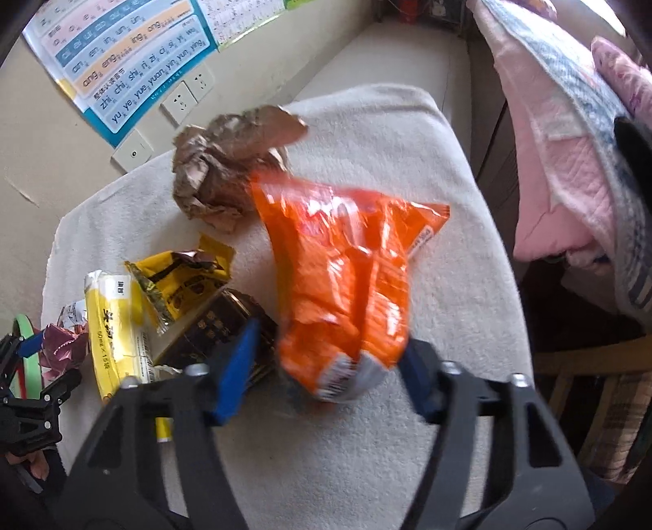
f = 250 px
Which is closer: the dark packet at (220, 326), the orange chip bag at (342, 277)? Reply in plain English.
That would be the orange chip bag.
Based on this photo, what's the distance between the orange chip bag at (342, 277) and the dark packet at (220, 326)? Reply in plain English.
About 7.4 cm, straight-line.
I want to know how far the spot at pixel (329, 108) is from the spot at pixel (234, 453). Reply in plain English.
It's about 27.3 cm.
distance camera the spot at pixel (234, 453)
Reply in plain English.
11.3 cm.
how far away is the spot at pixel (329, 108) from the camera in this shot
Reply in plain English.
The depth is 19.3 cm.
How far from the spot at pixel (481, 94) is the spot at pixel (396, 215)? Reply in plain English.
Approximately 86.9 cm.
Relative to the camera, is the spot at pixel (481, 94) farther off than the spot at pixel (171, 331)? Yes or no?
Yes
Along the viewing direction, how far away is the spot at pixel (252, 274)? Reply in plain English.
Approximately 15.3 cm.
